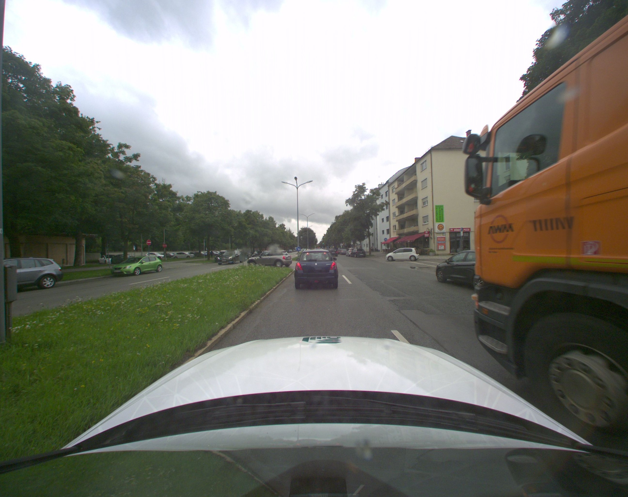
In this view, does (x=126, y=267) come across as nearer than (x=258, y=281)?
No

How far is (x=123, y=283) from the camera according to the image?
12776 mm

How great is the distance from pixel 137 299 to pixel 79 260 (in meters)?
27.1

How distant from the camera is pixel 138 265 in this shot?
18.2m

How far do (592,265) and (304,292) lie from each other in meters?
7.20

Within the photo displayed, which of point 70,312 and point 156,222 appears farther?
point 156,222

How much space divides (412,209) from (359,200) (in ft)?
37.5

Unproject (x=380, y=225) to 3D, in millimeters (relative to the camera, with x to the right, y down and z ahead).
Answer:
(15819, -5496, 59627)

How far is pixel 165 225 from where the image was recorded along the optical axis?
23.2 meters

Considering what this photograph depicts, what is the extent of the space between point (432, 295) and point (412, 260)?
1911 centimetres

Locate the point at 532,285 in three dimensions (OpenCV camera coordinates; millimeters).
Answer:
(1905, 334, 2086)

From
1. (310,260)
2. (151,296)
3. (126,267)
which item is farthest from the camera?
(126,267)

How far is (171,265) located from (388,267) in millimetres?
26728

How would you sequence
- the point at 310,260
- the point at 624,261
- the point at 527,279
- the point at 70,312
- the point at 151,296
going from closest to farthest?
the point at 624,261 → the point at 527,279 → the point at 70,312 → the point at 151,296 → the point at 310,260

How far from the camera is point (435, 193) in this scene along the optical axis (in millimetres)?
32892

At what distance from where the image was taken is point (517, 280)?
227cm

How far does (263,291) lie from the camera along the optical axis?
7482mm

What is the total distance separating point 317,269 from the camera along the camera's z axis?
28.6ft

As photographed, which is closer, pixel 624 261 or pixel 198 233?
pixel 624 261

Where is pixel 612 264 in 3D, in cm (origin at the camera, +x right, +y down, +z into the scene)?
(181, 11, 145)

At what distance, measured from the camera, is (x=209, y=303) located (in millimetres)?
5646

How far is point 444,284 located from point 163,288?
10.6m

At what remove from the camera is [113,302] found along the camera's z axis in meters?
5.70
